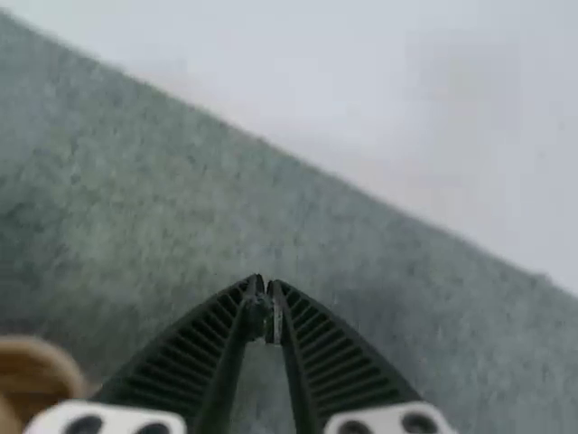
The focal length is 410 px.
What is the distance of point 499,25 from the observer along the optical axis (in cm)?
25.6

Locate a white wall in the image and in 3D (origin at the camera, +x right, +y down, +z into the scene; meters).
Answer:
[406,108], at (0.092, -0.078, 0.310)

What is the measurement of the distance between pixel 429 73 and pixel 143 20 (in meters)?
0.214

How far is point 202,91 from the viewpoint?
1.100 feet

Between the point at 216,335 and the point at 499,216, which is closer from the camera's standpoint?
the point at 216,335

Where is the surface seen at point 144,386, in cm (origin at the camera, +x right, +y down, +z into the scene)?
(-2.8, 3.5, 8.3)

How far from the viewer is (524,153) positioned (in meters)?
0.305

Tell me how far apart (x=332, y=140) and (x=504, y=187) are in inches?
5.59

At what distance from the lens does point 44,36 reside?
0.324m

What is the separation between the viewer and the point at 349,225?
0.319 m

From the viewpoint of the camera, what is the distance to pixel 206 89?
13.15 inches

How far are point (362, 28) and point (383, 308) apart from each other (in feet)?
0.651

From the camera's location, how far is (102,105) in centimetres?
31.8

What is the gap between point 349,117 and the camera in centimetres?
32.2

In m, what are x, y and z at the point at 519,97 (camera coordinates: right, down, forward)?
(0.160, -0.079, 0.280)

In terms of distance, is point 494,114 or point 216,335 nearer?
point 216,335

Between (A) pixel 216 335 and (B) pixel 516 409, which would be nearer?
(A) pixel 216 335

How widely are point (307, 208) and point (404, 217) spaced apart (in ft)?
0.268
